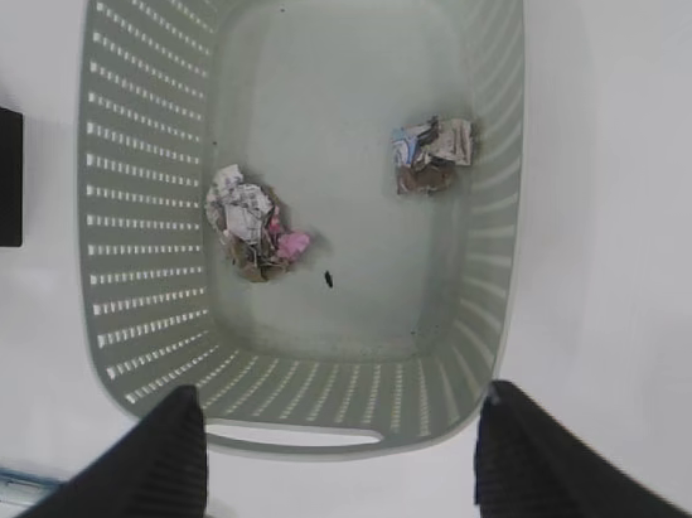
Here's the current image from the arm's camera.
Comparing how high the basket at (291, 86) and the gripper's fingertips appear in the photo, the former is higher.
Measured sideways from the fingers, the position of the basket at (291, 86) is 0.7 in left.
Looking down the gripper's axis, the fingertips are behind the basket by 8.7 in.
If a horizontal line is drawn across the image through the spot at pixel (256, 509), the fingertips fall above it.
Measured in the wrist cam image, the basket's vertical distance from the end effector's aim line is 1.2 in up.
